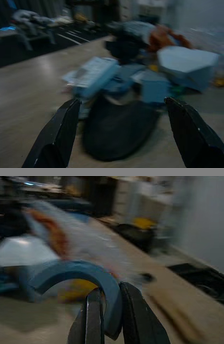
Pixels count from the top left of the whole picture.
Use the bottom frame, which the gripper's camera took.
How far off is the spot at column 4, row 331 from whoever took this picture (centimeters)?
22.7 centimeters
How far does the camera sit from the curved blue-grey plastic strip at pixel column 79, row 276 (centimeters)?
10.1 centimeters
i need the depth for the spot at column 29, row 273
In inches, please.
10.2 inches
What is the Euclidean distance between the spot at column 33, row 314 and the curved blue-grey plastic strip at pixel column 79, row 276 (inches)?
7.7 inches
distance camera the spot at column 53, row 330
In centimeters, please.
24.4 centimeters
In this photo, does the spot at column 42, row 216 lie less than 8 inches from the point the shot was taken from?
no
